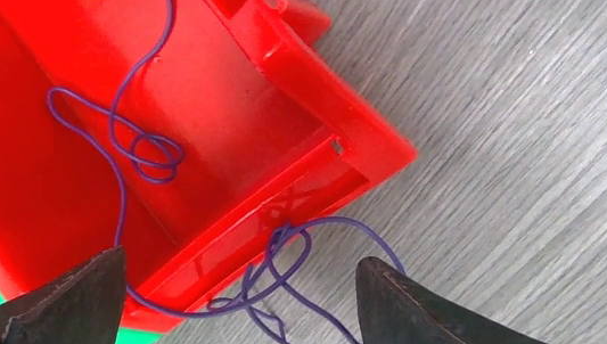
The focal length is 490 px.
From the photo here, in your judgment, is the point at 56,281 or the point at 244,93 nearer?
the point at 56,281

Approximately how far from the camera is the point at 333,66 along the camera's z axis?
0.596ft

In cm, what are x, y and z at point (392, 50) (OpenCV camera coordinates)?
(2.9, -4.1, 17.6)

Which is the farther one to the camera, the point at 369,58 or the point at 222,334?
the point at 222,334

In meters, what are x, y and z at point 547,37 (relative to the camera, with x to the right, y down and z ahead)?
(0.074, -0.041, 0.163)

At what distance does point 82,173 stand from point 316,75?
0.122m

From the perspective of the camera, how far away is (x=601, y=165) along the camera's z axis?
16.5 cm

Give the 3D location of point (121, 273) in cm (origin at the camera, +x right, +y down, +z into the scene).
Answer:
(-5.5, 3.1, 14.1)

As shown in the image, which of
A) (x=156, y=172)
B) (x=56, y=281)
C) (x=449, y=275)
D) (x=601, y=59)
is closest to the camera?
(x=56, y=281)

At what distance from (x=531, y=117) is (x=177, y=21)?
13.1cm

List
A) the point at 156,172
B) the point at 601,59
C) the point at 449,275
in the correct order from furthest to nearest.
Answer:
the point at 156,172
the point at 449,275
the point at 601,59

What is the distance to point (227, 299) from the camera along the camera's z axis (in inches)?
8.29

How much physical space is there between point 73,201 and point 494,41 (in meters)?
0.157

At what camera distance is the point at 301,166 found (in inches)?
5.79

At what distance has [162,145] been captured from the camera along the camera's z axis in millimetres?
204

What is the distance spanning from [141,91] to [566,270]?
0.172 meters

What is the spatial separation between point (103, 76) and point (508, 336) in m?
0.182

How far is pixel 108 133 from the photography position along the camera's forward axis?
20.5 cm

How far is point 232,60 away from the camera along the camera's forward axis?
189 mm

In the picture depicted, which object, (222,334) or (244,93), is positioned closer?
(244,93)

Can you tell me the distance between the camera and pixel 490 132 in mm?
172

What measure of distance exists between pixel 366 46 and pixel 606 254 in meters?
0.105

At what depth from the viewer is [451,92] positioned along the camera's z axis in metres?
0.173
